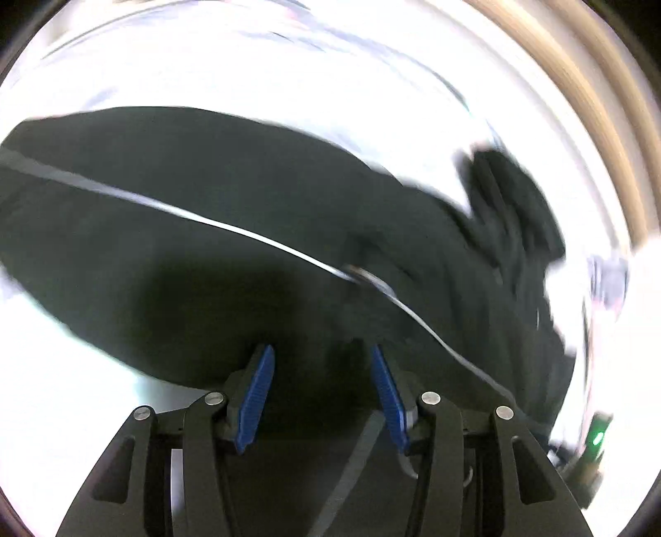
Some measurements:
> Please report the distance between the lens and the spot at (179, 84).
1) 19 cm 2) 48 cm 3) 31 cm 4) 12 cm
1
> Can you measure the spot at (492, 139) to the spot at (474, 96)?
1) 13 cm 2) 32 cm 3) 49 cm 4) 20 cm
1
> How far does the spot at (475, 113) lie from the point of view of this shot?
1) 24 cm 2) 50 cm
2
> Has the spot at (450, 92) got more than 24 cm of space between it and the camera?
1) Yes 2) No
1
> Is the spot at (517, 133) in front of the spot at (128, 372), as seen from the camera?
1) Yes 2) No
2
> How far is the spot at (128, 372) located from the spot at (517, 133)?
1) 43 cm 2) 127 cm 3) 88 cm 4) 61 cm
3
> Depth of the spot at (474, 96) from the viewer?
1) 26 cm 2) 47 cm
2
